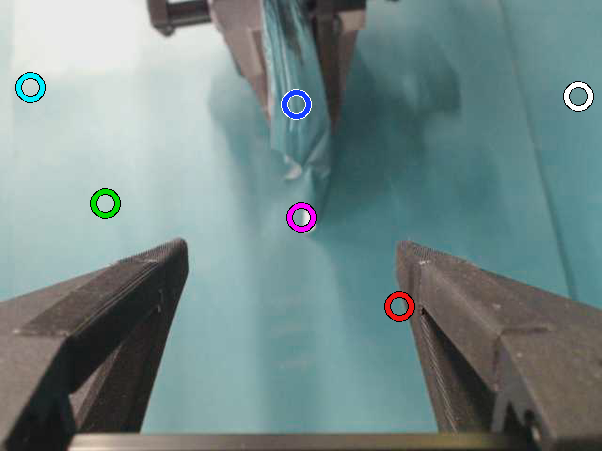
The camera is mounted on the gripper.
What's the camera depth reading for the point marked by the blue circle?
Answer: 0.224 m
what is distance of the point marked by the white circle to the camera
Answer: 0.396 m
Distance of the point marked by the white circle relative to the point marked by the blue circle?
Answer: 0.255 m
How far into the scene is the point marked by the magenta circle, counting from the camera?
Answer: 0.382 m
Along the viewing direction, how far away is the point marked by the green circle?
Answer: 0.387 m
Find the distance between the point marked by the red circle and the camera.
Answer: 0.367 m
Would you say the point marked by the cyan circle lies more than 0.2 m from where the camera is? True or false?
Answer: True
